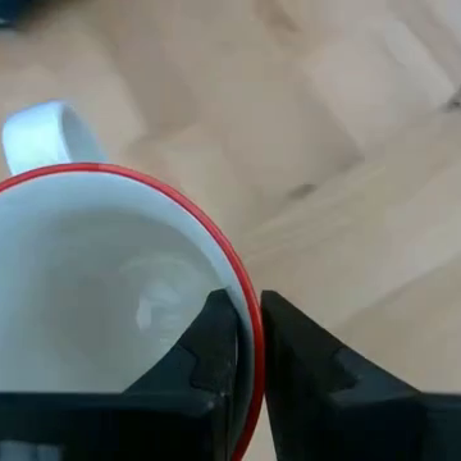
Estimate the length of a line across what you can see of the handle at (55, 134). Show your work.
Actual span ≈ 2.6 cm
Opposite edges: (3, 142), (89, 130)
Span in pixels = sqrt((89 - 3)^2 + (142 - 130)^2) = 87 px
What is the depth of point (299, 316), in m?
0.090
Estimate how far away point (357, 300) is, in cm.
27.2
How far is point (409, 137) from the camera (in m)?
0.284
